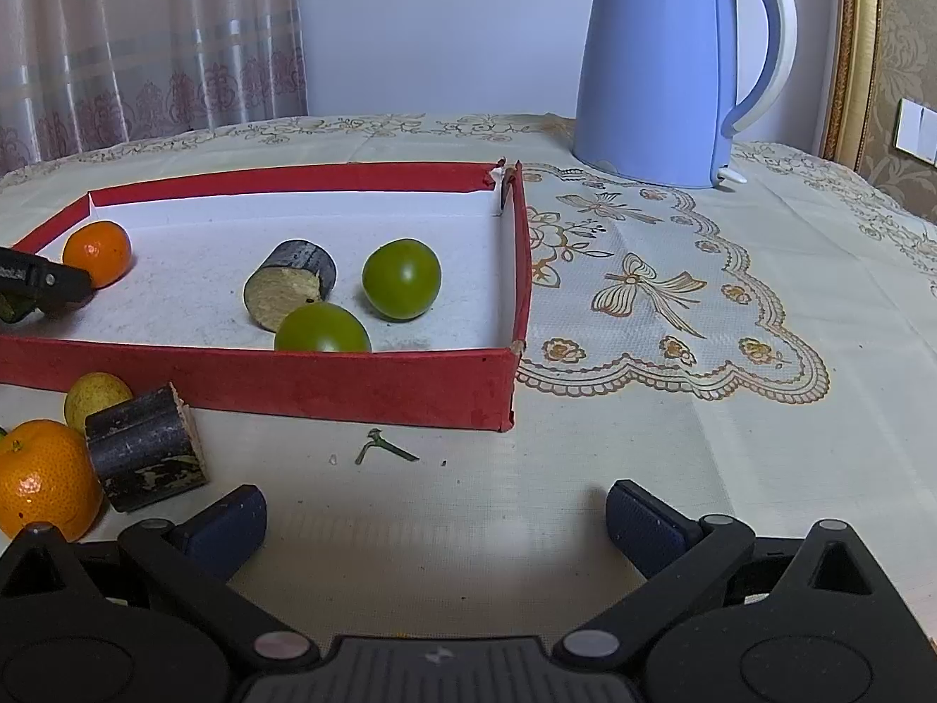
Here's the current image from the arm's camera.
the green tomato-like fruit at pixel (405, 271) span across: 33 mm.
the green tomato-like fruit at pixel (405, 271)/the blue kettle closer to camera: The green tomato-like fruit.
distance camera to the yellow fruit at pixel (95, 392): 161 mm.
